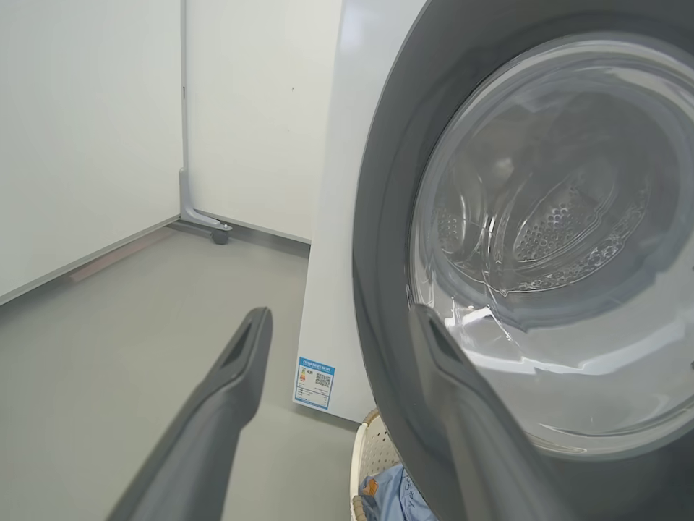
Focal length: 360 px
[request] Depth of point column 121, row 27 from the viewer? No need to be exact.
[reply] About 66 centimeters.
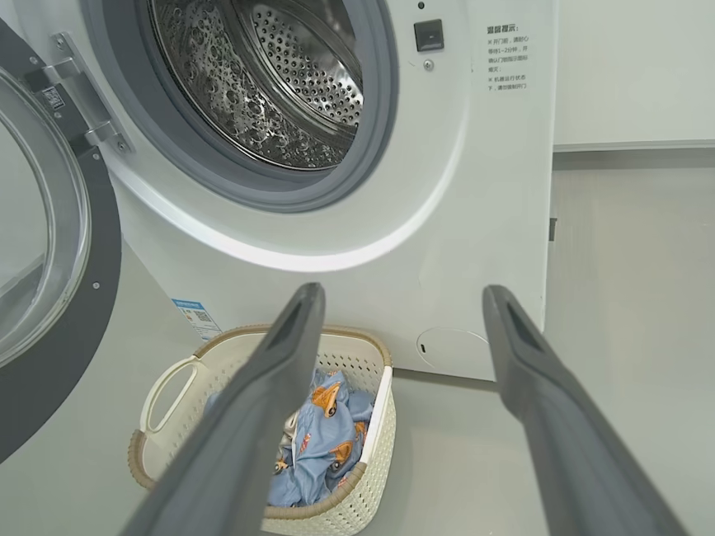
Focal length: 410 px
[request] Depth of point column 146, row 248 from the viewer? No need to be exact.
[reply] About 60 centimeters.
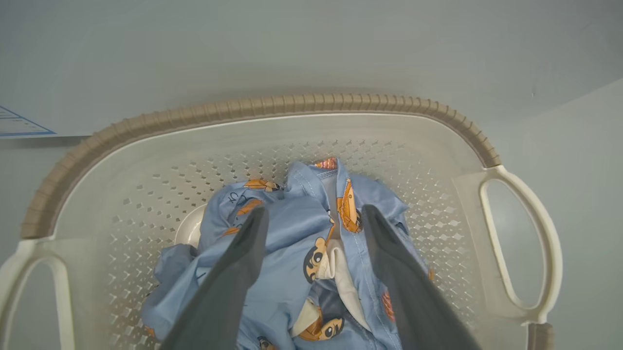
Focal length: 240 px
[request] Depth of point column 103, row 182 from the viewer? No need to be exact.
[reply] About 14 centimeters.
